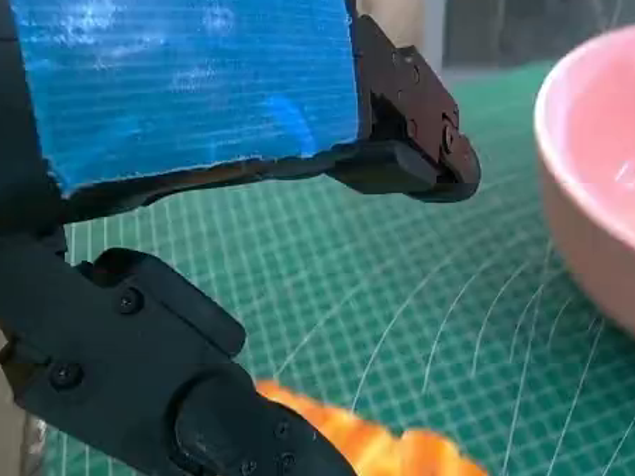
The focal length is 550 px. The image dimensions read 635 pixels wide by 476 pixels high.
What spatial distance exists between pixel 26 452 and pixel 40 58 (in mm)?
249

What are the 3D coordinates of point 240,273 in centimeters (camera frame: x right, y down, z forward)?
(-4.2, 2.0, 30.9)

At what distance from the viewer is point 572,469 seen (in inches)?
8.45

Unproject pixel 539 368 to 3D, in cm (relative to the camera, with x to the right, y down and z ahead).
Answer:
(10.3, 6.0, 24.7)

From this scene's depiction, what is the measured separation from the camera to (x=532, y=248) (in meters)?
0.297

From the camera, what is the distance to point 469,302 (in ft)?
0.908

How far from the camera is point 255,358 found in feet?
0.885

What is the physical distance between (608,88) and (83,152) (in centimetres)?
28.3

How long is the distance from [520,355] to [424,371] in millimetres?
46

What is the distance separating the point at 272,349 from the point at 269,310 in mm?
24

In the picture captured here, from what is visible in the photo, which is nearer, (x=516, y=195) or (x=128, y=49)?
(x=128, y=49)

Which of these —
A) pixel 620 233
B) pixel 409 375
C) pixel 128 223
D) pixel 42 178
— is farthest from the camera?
pixel 128 223

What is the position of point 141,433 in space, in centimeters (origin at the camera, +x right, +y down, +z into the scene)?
(-2.6, 2.8, 8.3)

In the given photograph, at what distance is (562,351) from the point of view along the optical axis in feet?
0.825

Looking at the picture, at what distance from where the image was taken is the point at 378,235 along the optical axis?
1.038ft

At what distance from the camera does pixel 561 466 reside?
0.216m

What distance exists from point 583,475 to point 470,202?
0.165 m

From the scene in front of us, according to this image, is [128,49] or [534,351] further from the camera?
[534,351]

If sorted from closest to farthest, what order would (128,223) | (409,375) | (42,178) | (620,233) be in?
1. (42,178)
2. (620,233)
3. (409,375)
4. (128,223)

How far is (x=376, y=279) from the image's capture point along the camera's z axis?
0.965 feet

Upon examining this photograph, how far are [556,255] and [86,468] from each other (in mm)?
249

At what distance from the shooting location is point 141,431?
8.3cm

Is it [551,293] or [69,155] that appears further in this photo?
[551,293]
